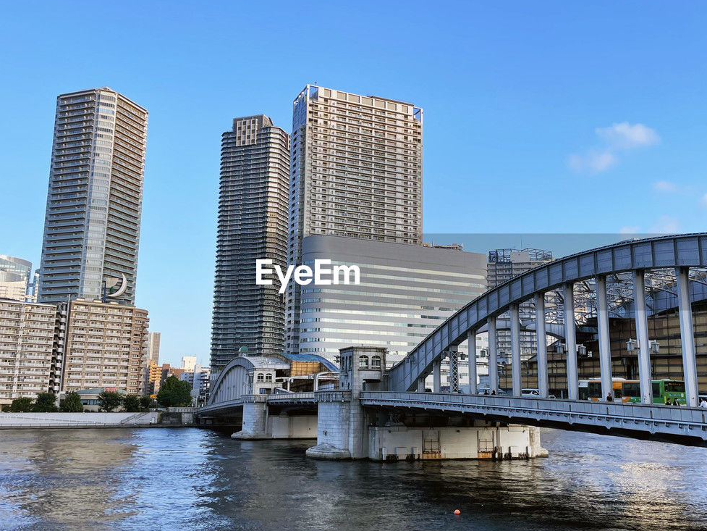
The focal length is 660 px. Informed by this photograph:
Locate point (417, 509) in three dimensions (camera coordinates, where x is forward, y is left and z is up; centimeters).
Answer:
(4568, -445, -1699)

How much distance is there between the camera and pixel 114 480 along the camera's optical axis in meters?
59.8

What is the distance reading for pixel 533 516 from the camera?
142 feet

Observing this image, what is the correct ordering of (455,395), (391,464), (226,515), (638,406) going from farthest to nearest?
(391,464), (455,395), (226,515), (638,406)

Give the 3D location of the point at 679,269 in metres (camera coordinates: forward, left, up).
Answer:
(43.90, -21.99, -0.31)

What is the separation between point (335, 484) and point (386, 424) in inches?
824

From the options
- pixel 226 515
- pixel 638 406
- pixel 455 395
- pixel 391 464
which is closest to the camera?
pixel 638 406

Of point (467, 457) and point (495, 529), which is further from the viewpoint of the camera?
point (467, 457)

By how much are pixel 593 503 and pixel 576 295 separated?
27.6 m

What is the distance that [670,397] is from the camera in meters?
68.9

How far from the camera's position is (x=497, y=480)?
6086 cm

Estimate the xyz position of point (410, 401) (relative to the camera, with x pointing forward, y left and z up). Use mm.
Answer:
(66493, -5810, -13791)

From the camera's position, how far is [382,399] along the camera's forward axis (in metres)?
72.8

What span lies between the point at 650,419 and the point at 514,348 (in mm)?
22861

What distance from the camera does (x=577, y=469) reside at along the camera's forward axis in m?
69.0

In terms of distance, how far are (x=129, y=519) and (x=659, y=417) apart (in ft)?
107

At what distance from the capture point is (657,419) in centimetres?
3557

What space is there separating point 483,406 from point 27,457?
55581 millimetres

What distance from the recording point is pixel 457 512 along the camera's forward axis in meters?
43.4

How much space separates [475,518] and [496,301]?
83.0 ft

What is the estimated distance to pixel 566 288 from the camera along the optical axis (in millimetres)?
55391

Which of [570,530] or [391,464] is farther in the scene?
[391,464]
